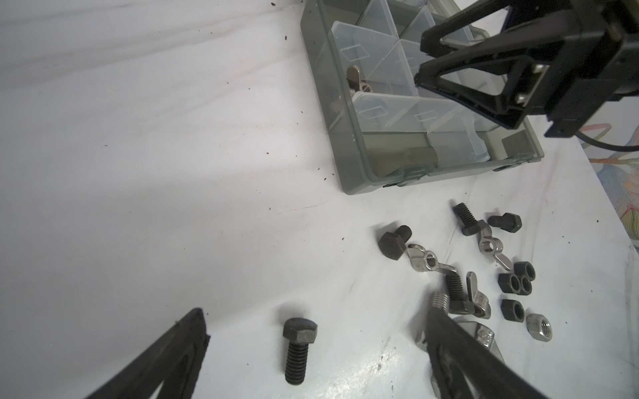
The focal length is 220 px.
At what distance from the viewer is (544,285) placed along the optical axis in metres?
0.301

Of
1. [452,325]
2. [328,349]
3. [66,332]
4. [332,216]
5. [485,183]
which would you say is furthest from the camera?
[485,183]

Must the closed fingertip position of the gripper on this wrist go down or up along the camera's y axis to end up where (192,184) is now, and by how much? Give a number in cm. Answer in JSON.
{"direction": "up", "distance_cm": 5.7}

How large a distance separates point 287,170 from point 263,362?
5.29 inches

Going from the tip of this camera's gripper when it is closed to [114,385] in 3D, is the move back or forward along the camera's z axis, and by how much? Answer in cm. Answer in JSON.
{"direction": "back", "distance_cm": 3.5}

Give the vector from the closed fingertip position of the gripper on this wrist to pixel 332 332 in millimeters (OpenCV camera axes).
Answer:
(13, 51, 80)

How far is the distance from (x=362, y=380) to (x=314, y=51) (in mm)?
275

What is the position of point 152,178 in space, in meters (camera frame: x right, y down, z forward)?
(-0.114, -0.010, 0.156)

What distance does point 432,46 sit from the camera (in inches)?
7.64

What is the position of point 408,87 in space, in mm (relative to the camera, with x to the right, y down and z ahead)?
(88, -93, 212)

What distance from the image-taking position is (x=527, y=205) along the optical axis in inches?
13.37

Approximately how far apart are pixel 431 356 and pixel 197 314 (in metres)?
0.096

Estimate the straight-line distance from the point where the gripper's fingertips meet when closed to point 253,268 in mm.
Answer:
84

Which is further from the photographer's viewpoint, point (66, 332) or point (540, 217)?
point (540, 217)

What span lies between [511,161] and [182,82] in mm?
353

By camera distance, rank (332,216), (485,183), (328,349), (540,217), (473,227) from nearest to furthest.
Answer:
(328,349) → (332,216) → (473,227) → (485,183) → (540,217)

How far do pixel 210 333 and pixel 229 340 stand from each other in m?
0.013

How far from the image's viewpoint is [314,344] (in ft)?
0.546

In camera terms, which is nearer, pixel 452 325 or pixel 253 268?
pixel 452 325

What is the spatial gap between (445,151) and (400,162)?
6.0cm

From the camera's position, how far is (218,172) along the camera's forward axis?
6.86 inches

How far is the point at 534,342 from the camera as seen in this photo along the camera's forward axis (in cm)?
26.2

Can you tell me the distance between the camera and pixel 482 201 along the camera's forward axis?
299 mm

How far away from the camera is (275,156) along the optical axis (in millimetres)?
197

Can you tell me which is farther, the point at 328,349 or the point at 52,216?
the point at 328,349

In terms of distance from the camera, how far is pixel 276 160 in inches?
7.73

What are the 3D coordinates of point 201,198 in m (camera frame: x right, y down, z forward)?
(-0.084, 0.004, 0.164)
